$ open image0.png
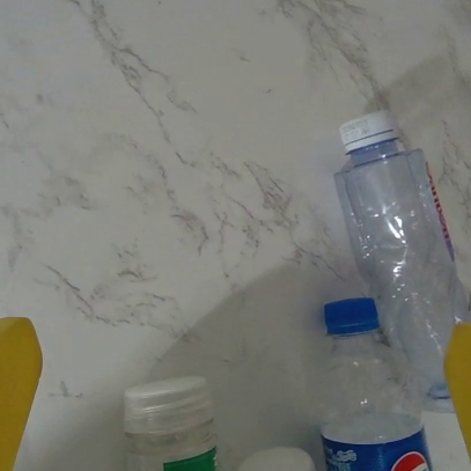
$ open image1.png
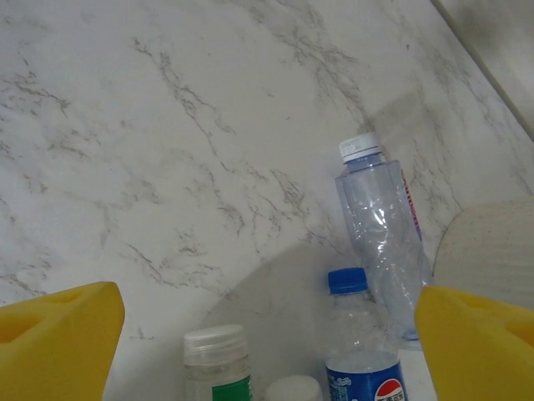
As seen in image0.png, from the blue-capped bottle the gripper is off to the left.
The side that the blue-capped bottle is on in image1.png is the right.
